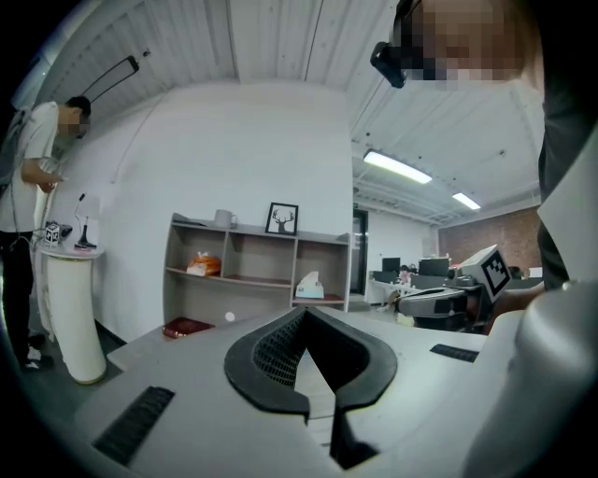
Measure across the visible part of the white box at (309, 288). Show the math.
Real size ≈ 12.1 cm
Edges: (309, 273), (309, 298)
Size in pixels = 298 − 273 = 25 px
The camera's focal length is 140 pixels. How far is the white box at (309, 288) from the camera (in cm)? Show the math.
Distance = focal length × real size / size in pixels = 140 × 12.1 / 25 = 67.8 cm
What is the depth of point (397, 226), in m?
3.814
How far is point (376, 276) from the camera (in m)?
3.294
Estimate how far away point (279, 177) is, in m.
0.792
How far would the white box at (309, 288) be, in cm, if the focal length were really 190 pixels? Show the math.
Distance = focal length × real size / size in pixels = 190 × 12.1 / 25 = 92.0 cm
